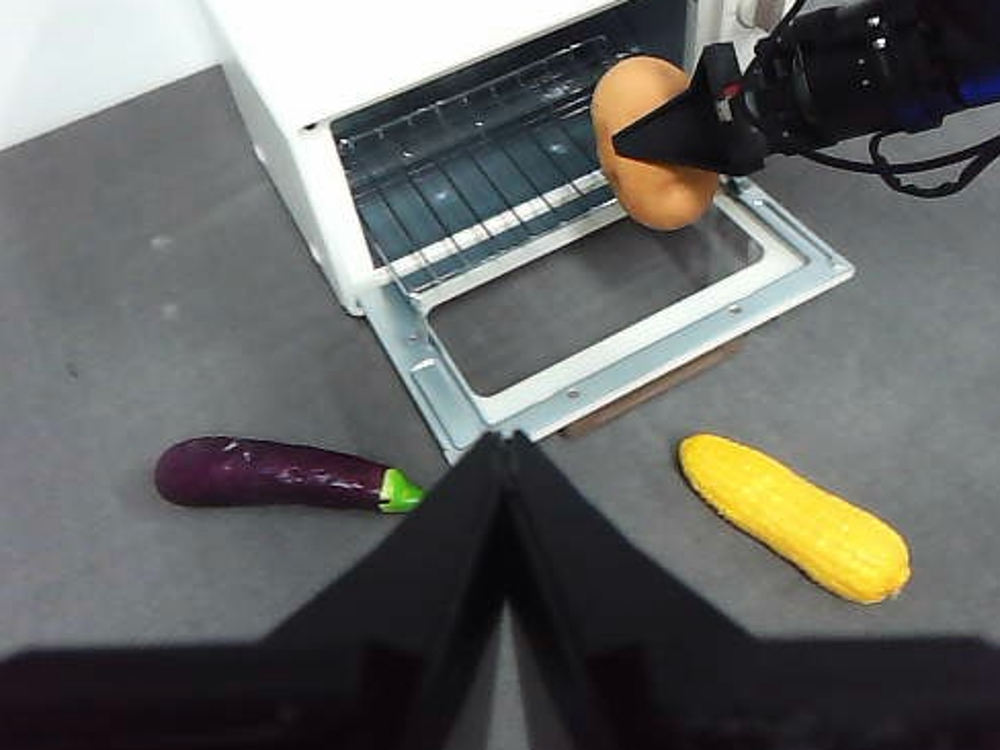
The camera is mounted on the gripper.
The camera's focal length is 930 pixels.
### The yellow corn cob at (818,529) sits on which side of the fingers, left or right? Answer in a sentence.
To bring the tool in line with the yellow corn cob at (818,529), nudge it right.

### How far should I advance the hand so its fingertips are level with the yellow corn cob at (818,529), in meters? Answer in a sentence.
Ignoring sideways offset, the yellow corn cob at (818,529) is ahead of the fingertips along the tool axis by 0.317 m.

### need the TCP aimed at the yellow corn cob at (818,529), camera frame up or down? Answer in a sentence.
The gripper, to aim squarely at the yellow corn cob at (818,529), must move in the image down.

